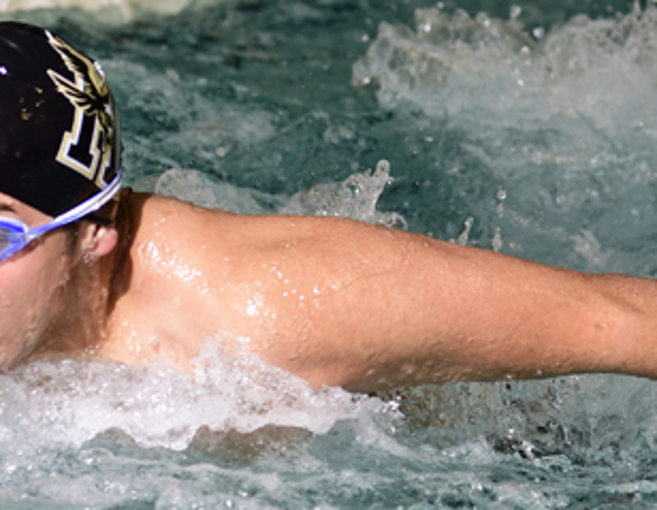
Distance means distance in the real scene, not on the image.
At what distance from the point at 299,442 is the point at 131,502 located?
0.41 meters

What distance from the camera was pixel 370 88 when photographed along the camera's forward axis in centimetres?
782

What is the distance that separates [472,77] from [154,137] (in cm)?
111

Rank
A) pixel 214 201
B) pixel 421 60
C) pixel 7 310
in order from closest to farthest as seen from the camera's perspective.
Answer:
1. pixel 7 310
2. pixel 214 201
3. pixel 421 60

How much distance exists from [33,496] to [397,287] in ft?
2.44

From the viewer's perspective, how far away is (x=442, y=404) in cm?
535

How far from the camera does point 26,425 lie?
4.82 m

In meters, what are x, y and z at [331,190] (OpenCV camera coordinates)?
(0.01, -0.15, 6.16)

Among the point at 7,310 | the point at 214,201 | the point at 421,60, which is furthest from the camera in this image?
the point at 421,60

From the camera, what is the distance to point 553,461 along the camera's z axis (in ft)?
16.9

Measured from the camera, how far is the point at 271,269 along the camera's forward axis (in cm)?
443

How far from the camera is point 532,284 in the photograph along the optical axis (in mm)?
4523

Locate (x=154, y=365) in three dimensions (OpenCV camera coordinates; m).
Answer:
(-0.31, 0.20, 4.68)

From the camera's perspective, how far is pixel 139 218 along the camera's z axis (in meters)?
4.63

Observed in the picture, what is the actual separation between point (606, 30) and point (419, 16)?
62 centimetres

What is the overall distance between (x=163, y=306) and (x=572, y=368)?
0.73 m

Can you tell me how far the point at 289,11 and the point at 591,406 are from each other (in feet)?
12.2

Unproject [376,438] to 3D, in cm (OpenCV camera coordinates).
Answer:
(9, 34, 490)

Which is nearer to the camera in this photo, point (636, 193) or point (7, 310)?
point (7, 310)

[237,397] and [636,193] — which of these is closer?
[237,397]

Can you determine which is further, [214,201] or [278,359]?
[214,201]

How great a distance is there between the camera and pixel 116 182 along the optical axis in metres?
4.39

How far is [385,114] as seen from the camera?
24.7 ft
